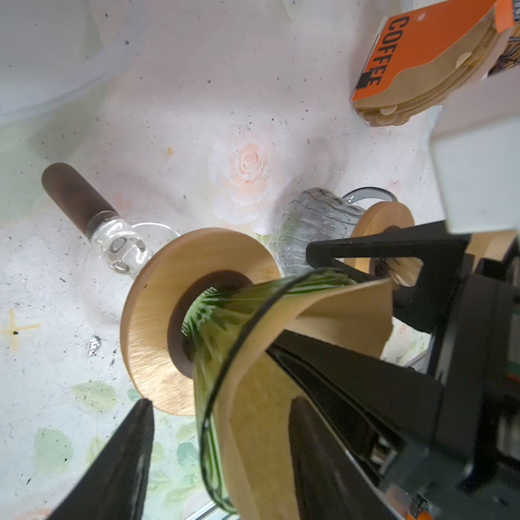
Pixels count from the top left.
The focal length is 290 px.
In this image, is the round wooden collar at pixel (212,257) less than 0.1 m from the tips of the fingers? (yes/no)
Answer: Yes
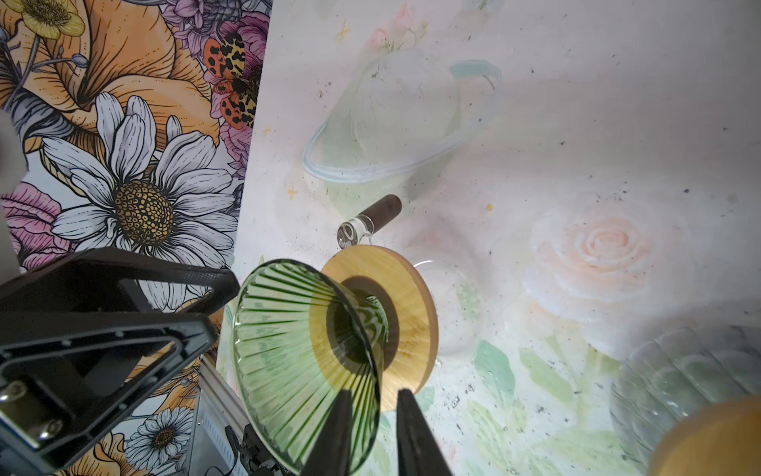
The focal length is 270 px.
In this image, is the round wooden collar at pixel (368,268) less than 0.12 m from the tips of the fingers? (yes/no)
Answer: Yes
